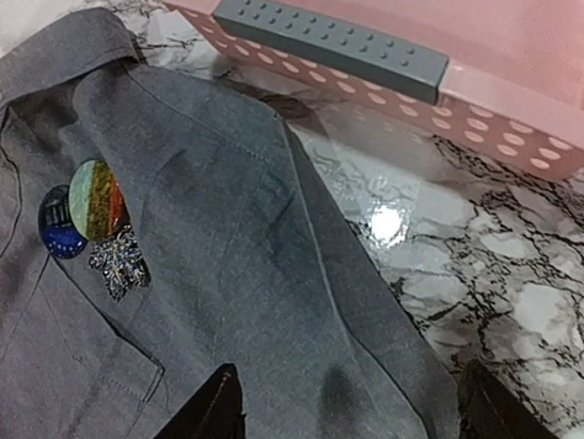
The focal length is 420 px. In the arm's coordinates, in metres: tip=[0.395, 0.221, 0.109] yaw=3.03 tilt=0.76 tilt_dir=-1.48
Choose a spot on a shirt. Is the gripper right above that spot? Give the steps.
Shirt: at (67, 375)
Spot straight below the gripper: (385, 346)
Gap right in the picture ≈ -0.181 m
Gap up in the picture ≈ -0.032 m
Picture right, in the arm's axes = (cos(yaw), sin(yaw)) = (cos(3.03), sin(3.03)) = (-0.994, 0.111)
Picture up, in the arm's axes = (-sin(yaw), cos(yaw)) = (-0.111, -0.994)
Move = gap right × picture right + gap up × picture up = -0.181 × (-0.994, 0.111) + (-0.032) × (-0.111, -0.994) = (0.183, 0.012) m
Goal = tip + move = (0.395, 0.221) + (0.183, 0.012) = (0.578, 0.233) m
Length of the move = √(0.183² + 0.012²) = 0.183 m
Lined up (within 0.02 m)? 0.183 ≥ 0.02, so no
